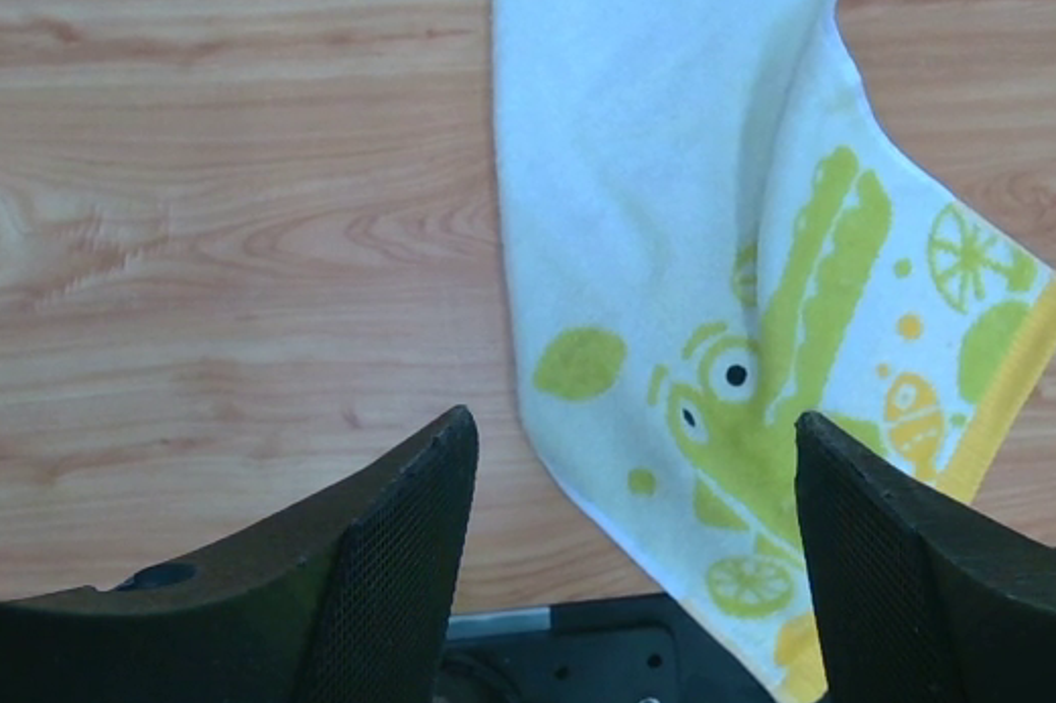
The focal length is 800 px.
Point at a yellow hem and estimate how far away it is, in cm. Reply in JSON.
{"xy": [1048, 322], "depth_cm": 36.3}
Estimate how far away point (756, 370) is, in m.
0.353
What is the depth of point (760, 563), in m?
0.338
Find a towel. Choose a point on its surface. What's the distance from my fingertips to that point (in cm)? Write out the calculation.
Where the fingertips would meet: pixel (635, 438), depth ~ 14.9 cm
Towel: pixel (734, 263), depth ~ 35.0 cm
Forward = object depth - fingertip depth = 35.0 - 14.9 = 20.1 cm
Right of the fingertips ~ 4.2 cm
Down from the fingertips ~ -4.9 cm
Distance = sqrt(forward**2 + right**2 + down**2) = sqrt(20.1**2 + 4.2**2 + (-4.9)**2) = 21.1 cm
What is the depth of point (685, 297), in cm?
34.6
